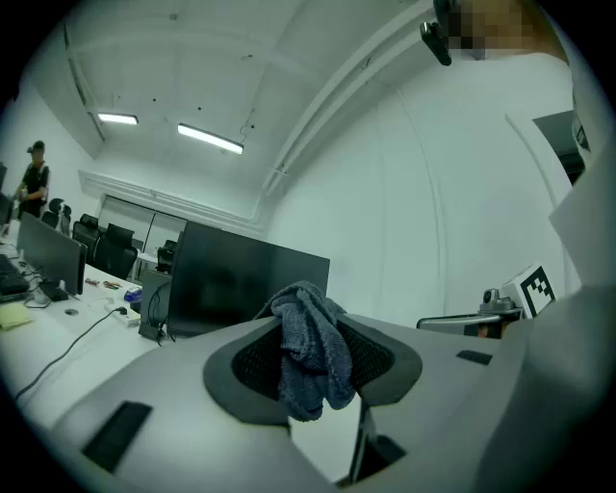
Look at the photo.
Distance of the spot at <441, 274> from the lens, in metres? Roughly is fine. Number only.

0.46

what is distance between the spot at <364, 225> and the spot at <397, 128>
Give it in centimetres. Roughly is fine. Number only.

80

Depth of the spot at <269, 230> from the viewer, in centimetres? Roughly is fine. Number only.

329

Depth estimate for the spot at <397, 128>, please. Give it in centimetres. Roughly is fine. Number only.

81

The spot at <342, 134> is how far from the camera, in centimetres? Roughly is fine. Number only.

153

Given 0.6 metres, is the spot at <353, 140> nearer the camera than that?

No.

